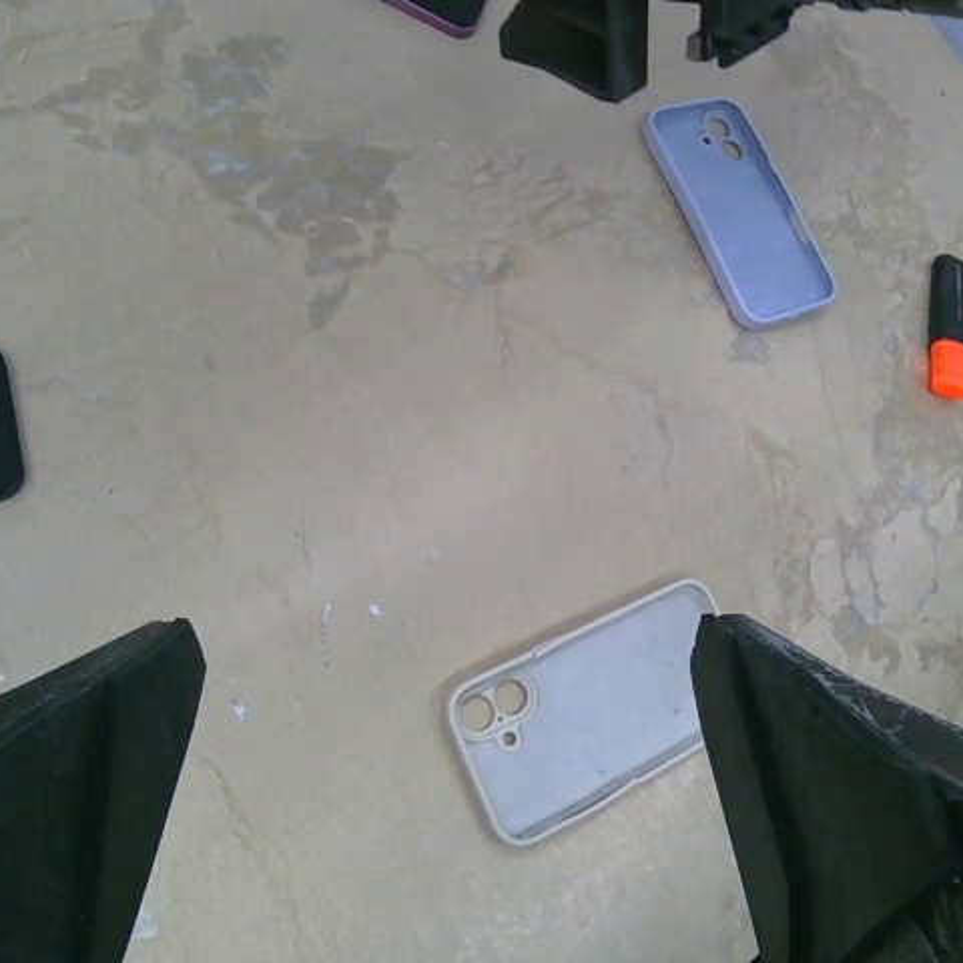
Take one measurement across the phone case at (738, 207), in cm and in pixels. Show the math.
Actual span: about 15.1 cm
Opposite edges: (687, 106), (793, 315)
Span in the image = sqrt((793 - 687)^2 + (315 - 106)^2) = 234 px
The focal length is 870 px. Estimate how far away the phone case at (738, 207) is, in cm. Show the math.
Depth = focal length * actual span / span in the image = 870 * 15.1 / 234 = 56.1 cm
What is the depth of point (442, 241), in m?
0.46
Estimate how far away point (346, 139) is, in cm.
45.6
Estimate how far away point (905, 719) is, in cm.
9.6
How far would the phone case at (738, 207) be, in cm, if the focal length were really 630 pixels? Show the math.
Depth = focal length * actual span / span in the image = 630 * 15.1 / 234 = 40.7 cm
